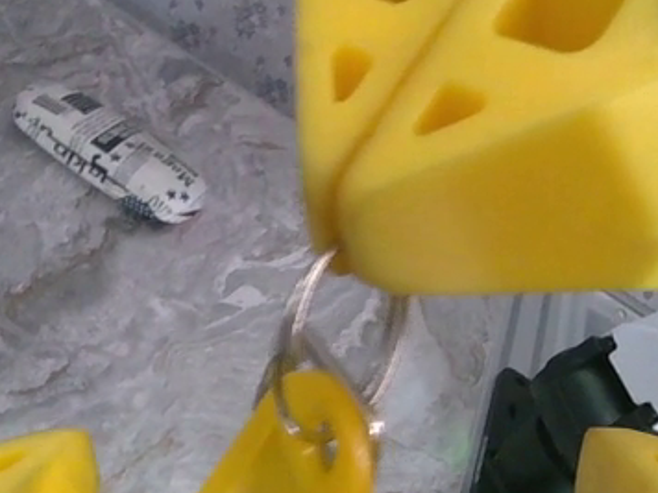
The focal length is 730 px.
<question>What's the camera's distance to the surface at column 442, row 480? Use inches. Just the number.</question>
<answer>21</answer>
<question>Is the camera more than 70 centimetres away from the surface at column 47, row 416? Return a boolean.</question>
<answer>false</answer>
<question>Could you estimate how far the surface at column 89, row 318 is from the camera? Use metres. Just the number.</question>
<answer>0.48</answer>
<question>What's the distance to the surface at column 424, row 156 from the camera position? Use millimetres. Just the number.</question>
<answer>64</answer>
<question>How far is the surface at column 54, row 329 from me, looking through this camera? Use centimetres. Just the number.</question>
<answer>47</answer>
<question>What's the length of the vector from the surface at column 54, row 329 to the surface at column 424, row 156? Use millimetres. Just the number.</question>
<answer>446</answer>
